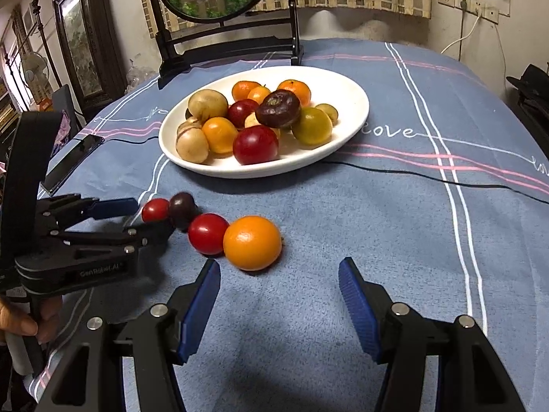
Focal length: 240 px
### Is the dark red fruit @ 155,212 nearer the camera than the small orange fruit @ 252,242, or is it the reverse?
small orange fruit

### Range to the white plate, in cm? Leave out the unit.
29.9

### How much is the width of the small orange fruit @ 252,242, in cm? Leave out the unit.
3.8

